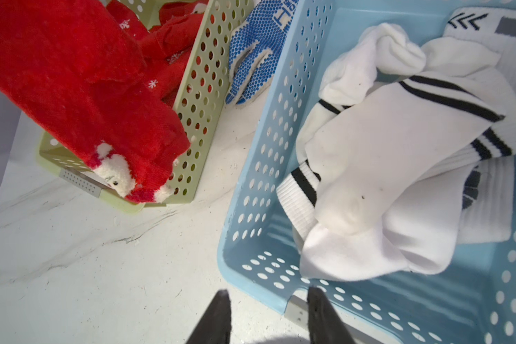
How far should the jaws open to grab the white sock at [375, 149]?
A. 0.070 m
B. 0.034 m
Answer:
A
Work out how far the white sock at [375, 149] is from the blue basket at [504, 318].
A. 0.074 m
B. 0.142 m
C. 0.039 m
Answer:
B
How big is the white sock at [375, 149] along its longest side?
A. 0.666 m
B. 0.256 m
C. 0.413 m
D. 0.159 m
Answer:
D
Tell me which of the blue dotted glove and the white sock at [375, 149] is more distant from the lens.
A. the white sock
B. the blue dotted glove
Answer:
B
